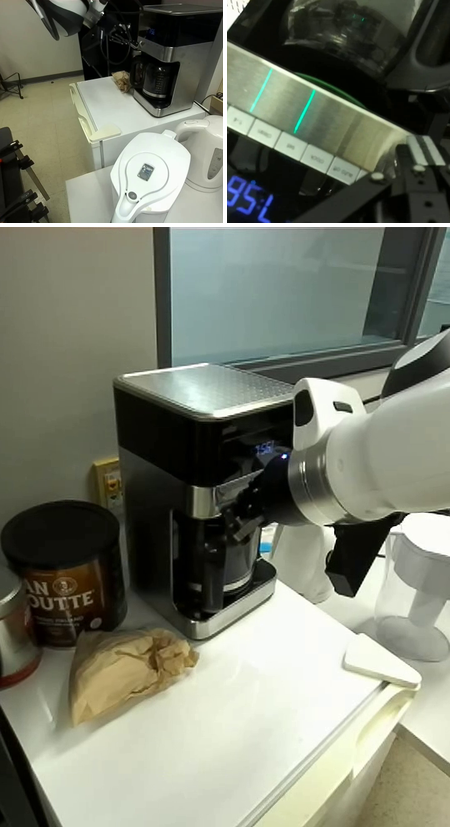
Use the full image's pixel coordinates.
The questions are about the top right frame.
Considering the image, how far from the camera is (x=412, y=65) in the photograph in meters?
0.197

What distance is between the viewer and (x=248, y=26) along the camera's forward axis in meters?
0.257

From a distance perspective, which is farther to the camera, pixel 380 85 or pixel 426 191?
pixel 380 85

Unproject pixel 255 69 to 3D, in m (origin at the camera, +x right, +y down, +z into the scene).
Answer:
(-0.047, -0.024, 0.174)

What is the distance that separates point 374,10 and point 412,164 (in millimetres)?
138

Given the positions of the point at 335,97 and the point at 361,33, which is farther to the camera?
the point at 361,33

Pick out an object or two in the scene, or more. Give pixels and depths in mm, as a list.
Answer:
- carafe [357,24]: 228 mm

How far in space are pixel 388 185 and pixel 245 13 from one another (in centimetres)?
21.0

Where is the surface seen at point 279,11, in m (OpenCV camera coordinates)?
(-0.052, -0.089, 0.271)

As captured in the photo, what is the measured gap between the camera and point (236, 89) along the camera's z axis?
0.170m

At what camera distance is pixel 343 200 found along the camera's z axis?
0.343 feet

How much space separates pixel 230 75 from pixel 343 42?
3.44 inches

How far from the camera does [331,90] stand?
8.02 inches

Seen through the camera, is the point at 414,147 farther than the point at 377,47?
No

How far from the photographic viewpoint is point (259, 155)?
16.2 cm

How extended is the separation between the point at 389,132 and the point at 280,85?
0.222 feet

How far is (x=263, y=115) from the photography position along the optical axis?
0.166 meters

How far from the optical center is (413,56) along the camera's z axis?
0.664 ft
